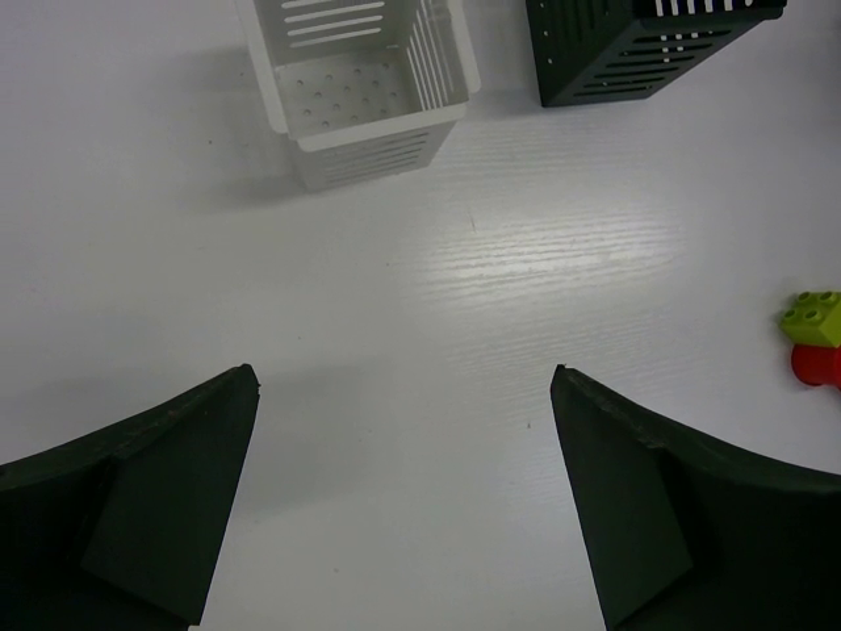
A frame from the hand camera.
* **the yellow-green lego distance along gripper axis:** 12 centimetres
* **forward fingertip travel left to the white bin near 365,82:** 22 centimetres
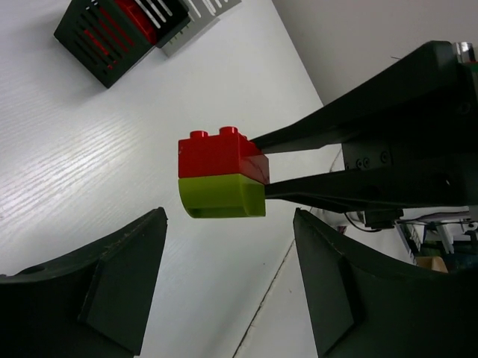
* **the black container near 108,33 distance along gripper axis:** 21 centimetres
